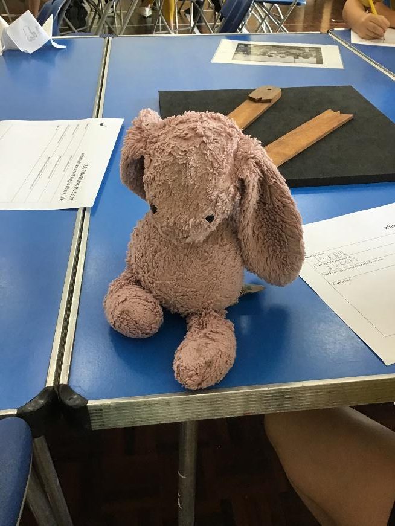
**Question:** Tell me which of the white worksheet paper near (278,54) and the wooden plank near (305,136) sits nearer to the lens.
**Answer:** The wooden plank.

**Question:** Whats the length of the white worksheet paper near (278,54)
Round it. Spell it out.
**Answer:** Twenty-eight centimetres.

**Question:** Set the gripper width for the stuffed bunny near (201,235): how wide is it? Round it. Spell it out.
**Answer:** Sixteen centimetres.

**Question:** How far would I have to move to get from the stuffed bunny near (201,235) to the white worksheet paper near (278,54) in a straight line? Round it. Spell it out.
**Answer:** One hundred one centimetres.

